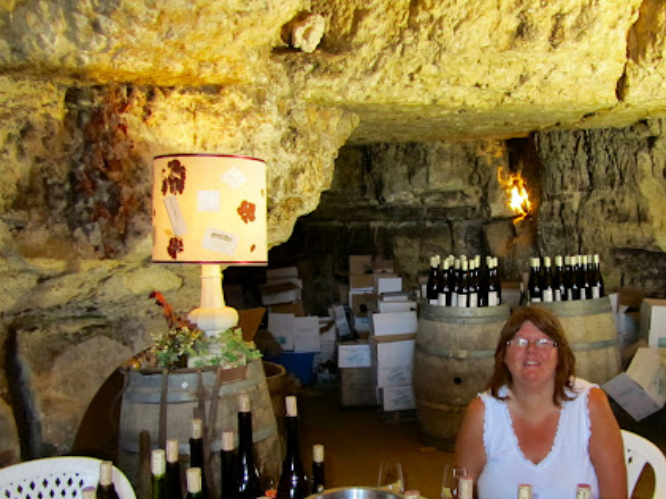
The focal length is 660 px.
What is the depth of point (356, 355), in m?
5.551
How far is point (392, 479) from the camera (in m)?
1.717
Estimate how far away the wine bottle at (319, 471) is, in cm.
183.8
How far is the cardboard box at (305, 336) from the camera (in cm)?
650.4
